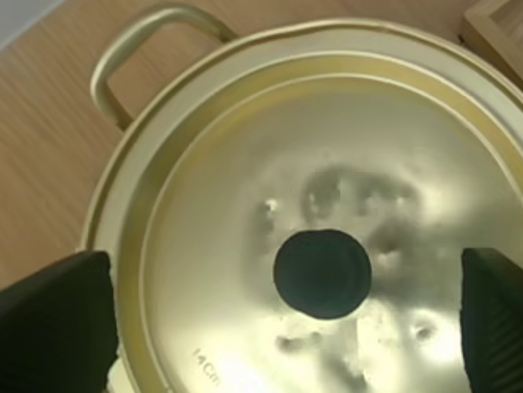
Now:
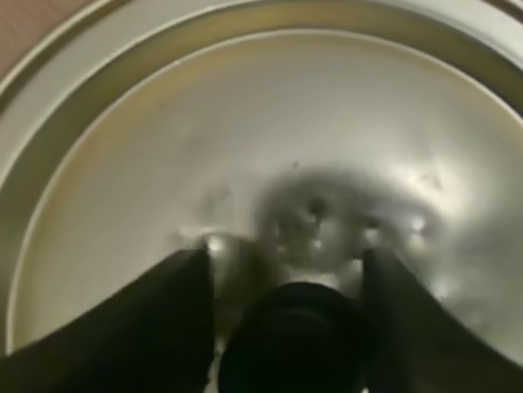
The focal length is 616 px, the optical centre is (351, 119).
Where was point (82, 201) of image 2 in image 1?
[186, 185]
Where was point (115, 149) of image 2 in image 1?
[208, 152]
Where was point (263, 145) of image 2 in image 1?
[301, 150]
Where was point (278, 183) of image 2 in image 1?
[309, 174]
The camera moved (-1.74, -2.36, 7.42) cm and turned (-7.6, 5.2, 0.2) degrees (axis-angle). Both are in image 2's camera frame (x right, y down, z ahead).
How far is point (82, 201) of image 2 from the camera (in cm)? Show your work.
In image 1: (186, 185)
Lens distortion: small
Without the rotation = (186, 185) rotated by (7.6, -5.2, -0.2) degrees = (126, 104)
Disparity in y = 104 − 201 = -97 px
Pixels from centre = 104 − 119 = -15 px
Depth = (focal length × move down − pixels from centre × move ahead) ÷ disparity = (616 × (-2.36) − (-15) × 7.42) ÷ (-97) = (-1453.76 − (-111.3)) ÷ (-97) = -1342.46 ÷ (-97) = 13.8 cm
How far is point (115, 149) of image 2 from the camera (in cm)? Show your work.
In image 1: (208, 152)
Lens distortion: small
Without the rotation = (208, 152) rotated by (7.6, -5.2, -0.2) degrees = (147, 71)
Disparity in y = 71 − 149 = -78 px
Pixels from centre = 71 − 119 = -48 px
Depth = (focal length × move down − pixels from centre × move ahead) ÷ disparity = (616 × (-2.36) − (-48) × 7.42) ÷ (-78) = (-1453.76 − (-356.16)) ÷ (-78) = -1097.6 ÷ (-78) = 14.1 cm
